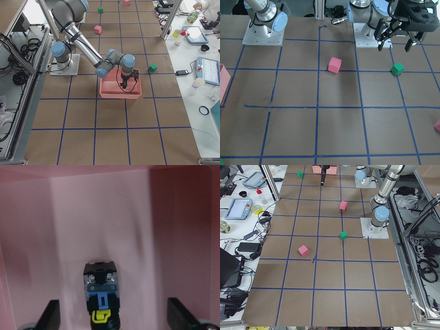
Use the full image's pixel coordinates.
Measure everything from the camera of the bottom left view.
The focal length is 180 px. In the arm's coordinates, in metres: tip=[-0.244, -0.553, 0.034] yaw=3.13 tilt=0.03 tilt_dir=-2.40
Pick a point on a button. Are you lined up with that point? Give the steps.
Button: at (100, 294)
Spot straight below the gripper: (112, 303)
Error right in the image ≈ -0.011 m
Error up in the image ≈ 0.011 m
Image right, in the arm's axes = (cos(yaw), sin(yaw)) = (cos(3.13), sin(3.13)) = (-1.000, 0.012)
Image up, in the arm's axes = (-sin(yaw), cos(yaw)) = (-0.012, -1.000)
Move = error right · image right + error up · image up = -0.011 · (-1.000, 0.012) + 0.011 · (-0.012, -1.000) = (0.011, -0.011) m
New position = tip + move = (-0.244, -0.553) + (0.011, -0.011) = (-0.233, -0.564) m
Length of the move = √(0.011² + (-0.011)²) = 0.016 m
Lined up (within 0.02 m)? 0.016 < 0.02, so yes
